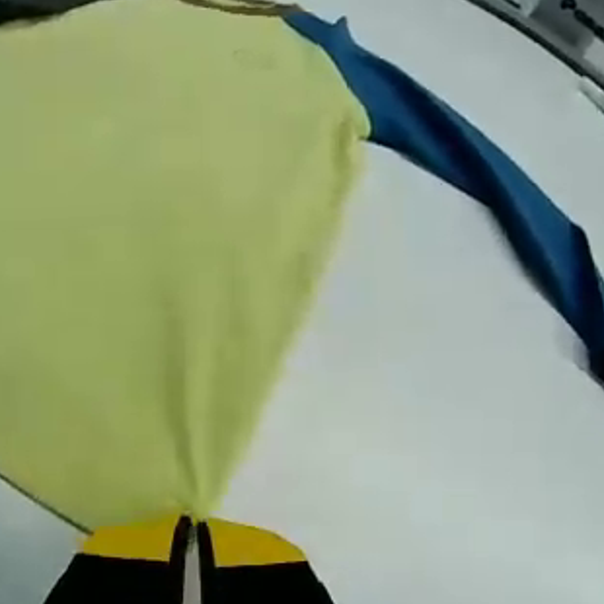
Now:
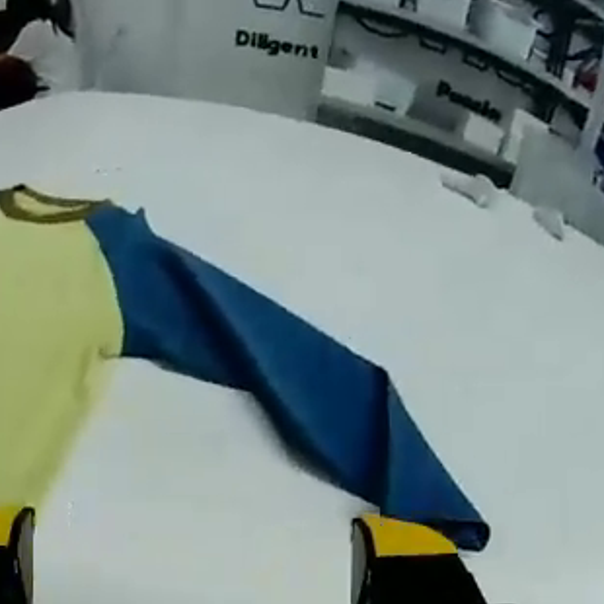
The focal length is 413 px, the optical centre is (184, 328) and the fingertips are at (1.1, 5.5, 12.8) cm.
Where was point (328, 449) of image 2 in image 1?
[561, 276]
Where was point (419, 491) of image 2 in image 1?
out of view
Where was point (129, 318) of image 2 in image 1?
[370, 108]
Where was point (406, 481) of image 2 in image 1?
out of view
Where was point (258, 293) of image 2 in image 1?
[474, 123]
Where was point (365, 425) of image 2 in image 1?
[575, 269]
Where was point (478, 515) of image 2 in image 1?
out of view
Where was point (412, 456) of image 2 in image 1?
out of view
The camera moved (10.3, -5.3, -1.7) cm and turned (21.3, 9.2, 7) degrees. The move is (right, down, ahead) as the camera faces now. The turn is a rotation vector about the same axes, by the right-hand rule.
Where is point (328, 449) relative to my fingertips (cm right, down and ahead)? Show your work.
In image 1: (561, 276)
Lens distortion: too large to triangulate
Depth ≈ 21.4 cm
Right of the camera ≈ 8.0 cm
Down from the camera ≈ 6.7 cm
From the fingertips = (right, down, depth) - fingertips = (8.0, 6.7, 21.4) - (1.1, 5.5, 12.8) = (6.9, 1.2, 8.6) cm
Between the fingers? no
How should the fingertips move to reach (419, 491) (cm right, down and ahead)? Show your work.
In image 1: out of view, so can't triangulate
Depth ≈ 18.5 cm
Right of the camera ≈ 12.7 cm
Down from the camera ≈ 8.9 cm
From the fingertips = (right, down, depth) - fingertips = (12.7, 8.9, 18.5) - (1.1, 5.5, 12.8) = (11.6, 3.4, 5.7) cm
Between the fingers? no
